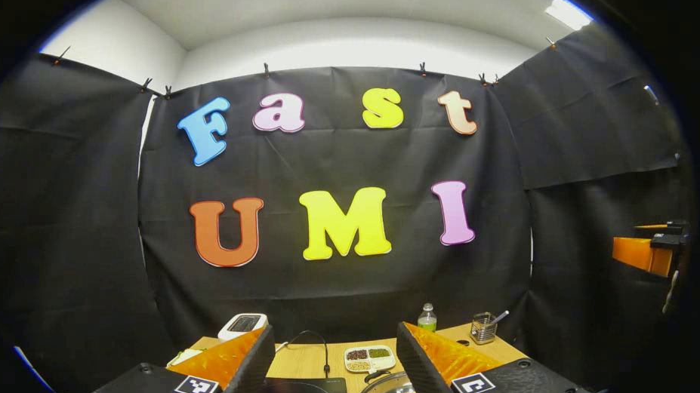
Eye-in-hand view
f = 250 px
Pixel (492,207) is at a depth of 38.6 inches.
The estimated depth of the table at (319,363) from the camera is 22.6 inches.
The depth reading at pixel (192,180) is 33.8 inches.
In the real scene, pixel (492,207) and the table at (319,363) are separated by 39.8 inches, point to point.
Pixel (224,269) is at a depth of 31.5 inches.
